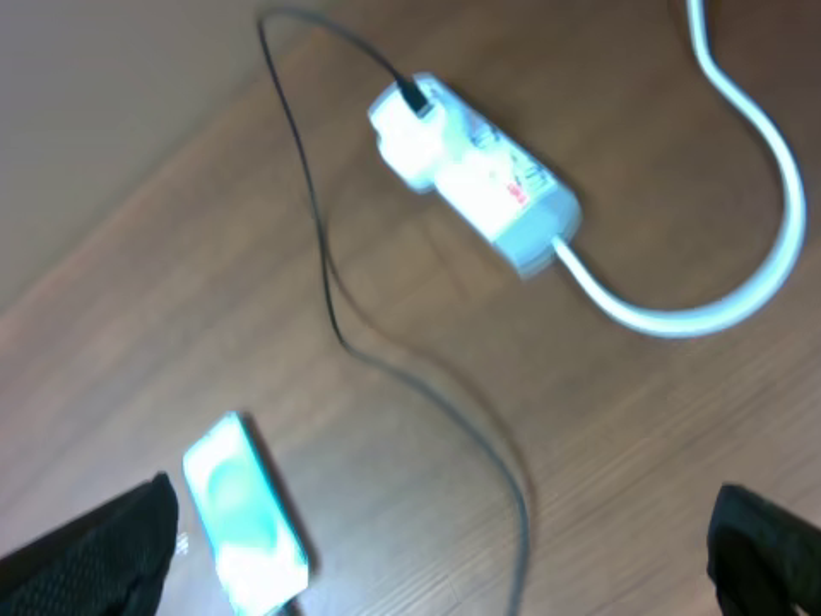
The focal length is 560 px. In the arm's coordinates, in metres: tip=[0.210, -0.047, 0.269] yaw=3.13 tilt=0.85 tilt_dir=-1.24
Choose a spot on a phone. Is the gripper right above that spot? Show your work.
Phone: pixel (260, 555)
Going straight down, the gripper lands at: (604, 512)
Offset right in the picture: about -0.251 m
Offset up in the picture: about -0.033 m
Picture right, in the arm's axes = (cos(yaw), sin(yaw)) = (cos(3.13), sin(3.13)) = (-1.000, 0.012)
Picture up, in the arm's axes = (-sin(yaw), cos(yaw)) = (-0.012, -1.000)
Move = offset right * picture right + offset up * picture up = -0.251 * (-1.000, 0.012) + (-0.033) * (-0.012, -1.000) = (0.251, 0.030) m
New position = tip + move = (0.210, -0.047) + (0.251, 0.030) = (0.461, -0.017) m
Length of the move = sqrt(0.251^2 + 0.030^2) = 0.253 m
Lined up (within 0.02 m)? 0.253 >= 0.02, so no
